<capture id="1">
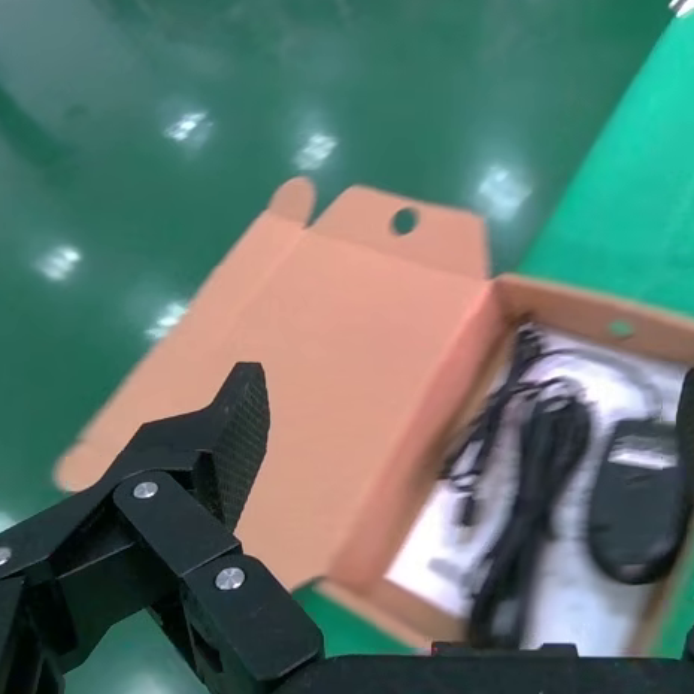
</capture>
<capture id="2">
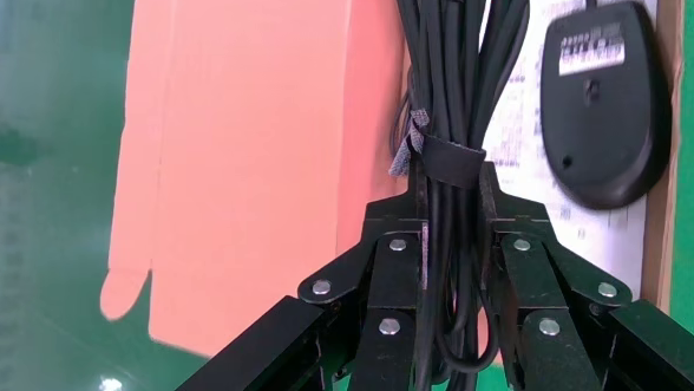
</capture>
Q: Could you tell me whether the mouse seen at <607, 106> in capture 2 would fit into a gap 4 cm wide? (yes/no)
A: No.
